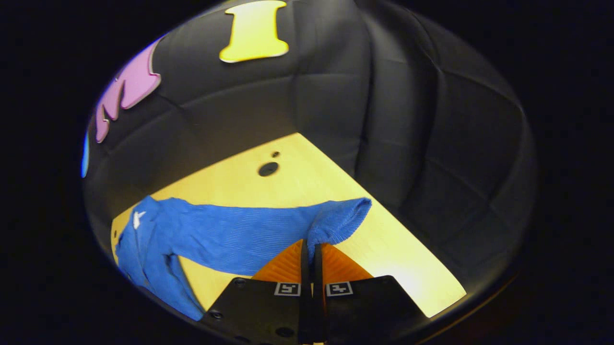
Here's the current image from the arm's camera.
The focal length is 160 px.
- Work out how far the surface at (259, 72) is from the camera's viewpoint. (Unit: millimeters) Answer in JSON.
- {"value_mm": 249}
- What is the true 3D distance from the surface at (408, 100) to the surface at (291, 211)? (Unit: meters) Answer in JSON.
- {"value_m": 0.480}
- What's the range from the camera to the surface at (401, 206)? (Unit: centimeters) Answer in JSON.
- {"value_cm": 51.1}
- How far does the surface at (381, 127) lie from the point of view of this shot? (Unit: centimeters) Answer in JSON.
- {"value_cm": 46.3}
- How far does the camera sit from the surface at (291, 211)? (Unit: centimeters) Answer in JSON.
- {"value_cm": 20.9}
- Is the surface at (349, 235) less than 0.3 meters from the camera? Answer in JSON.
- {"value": true}
